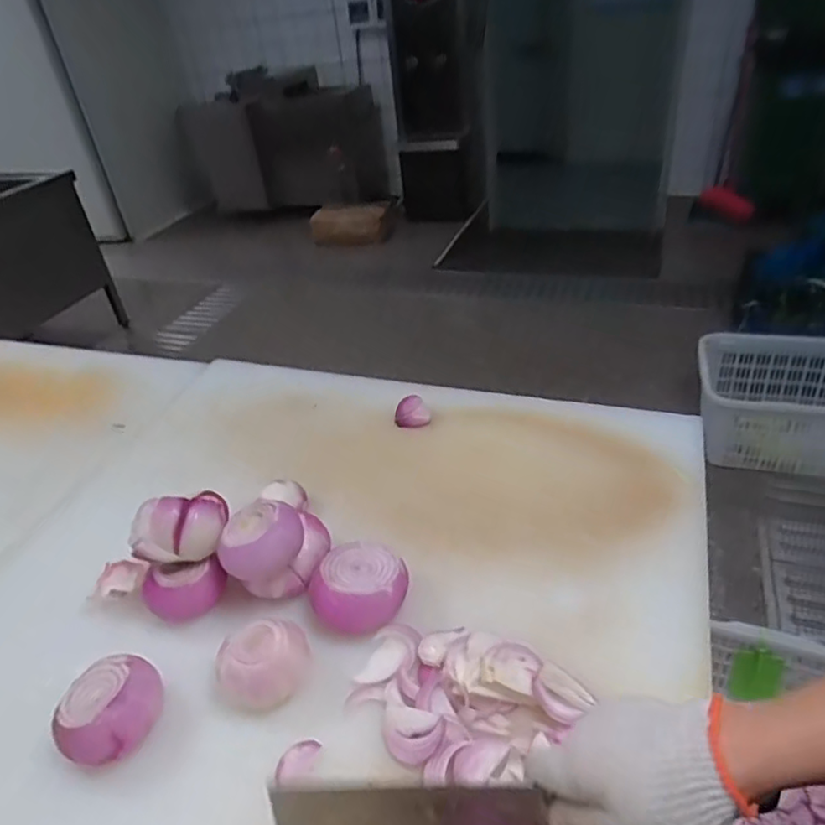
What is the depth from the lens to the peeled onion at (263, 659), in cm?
56.3
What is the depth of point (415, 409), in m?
0.87
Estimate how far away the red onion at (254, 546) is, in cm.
62.5
